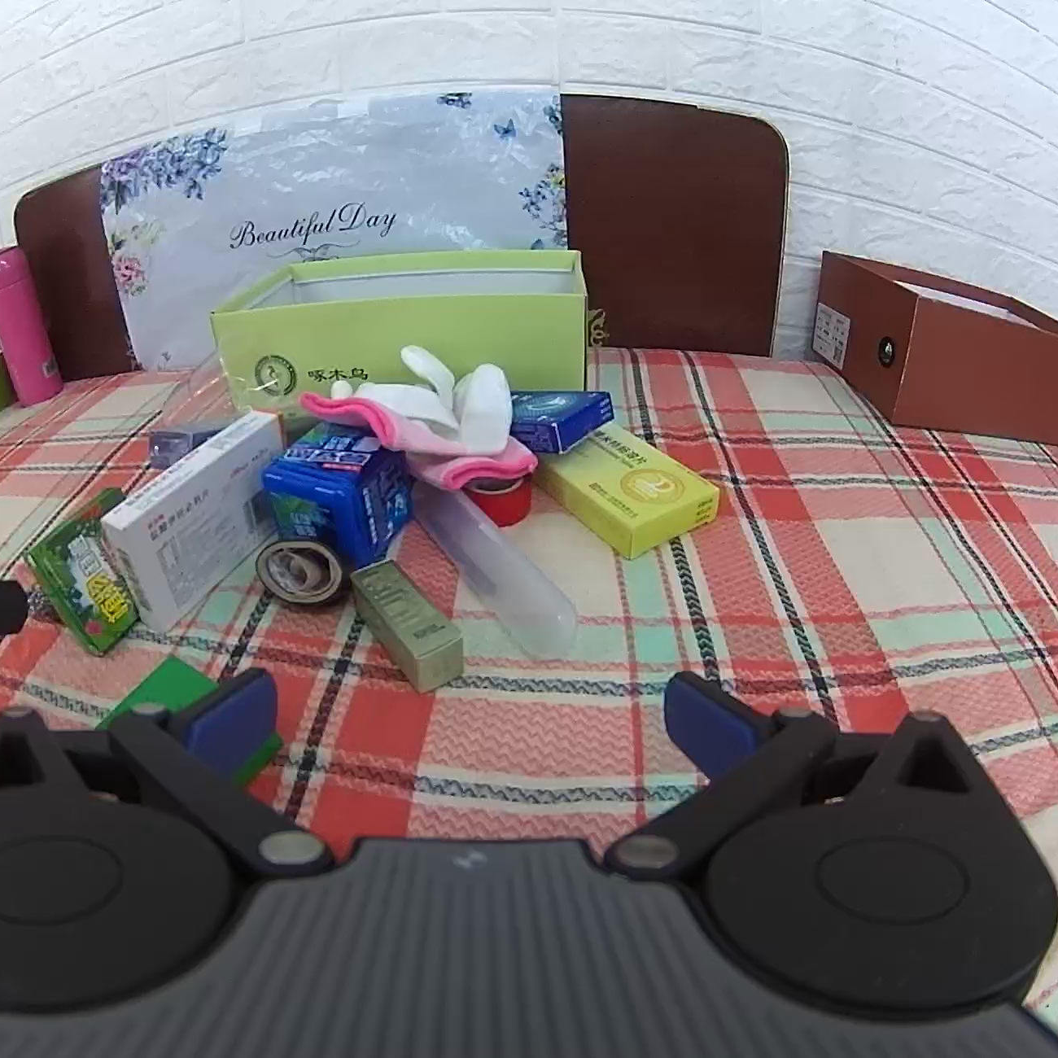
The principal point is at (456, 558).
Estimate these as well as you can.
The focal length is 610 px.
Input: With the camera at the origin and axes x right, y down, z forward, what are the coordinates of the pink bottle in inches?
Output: (-20.7, -11.0, 19.7)
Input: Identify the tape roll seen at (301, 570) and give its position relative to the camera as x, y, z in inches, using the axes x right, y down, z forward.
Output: (-3.2, 0.8, 11.2)
